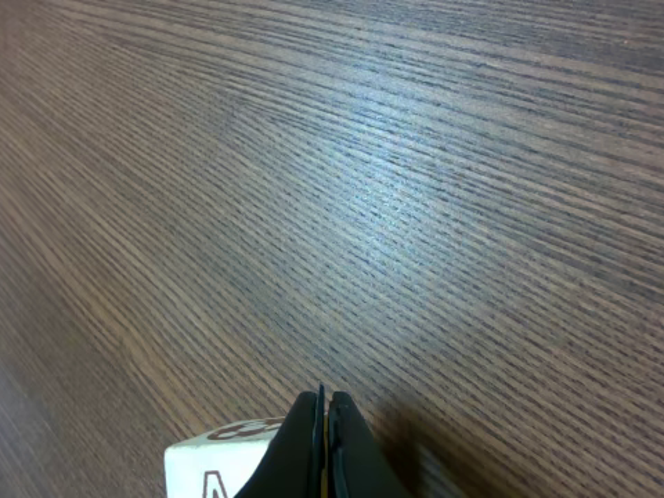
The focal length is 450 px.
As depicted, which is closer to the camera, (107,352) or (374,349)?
(374,349)

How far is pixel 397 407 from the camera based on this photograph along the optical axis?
0.357 feet

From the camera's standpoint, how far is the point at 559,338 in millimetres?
94

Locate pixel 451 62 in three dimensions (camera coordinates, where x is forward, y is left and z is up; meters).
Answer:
(0.112, -0.030, 0.047)

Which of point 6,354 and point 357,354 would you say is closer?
point 357,354

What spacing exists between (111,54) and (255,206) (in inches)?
4.14

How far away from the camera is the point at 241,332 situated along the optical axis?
0.133 meters

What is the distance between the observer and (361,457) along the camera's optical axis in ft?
0.213

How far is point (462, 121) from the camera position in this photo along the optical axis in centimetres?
11.0

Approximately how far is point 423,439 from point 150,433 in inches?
3.65

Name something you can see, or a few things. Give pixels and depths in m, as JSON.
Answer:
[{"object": "pale cube", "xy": [226, 464], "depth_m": 0.094}]

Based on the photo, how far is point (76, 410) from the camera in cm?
16.5

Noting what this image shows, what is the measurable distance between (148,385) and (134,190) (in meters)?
0.070

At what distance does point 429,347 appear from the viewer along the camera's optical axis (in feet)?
0.350

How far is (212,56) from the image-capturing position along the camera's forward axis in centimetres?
15.3

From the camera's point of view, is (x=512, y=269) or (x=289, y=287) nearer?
(x=512, y=269)

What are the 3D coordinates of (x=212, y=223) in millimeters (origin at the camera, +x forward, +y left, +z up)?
(144, 39, 8)

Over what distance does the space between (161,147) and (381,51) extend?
3.37 inches
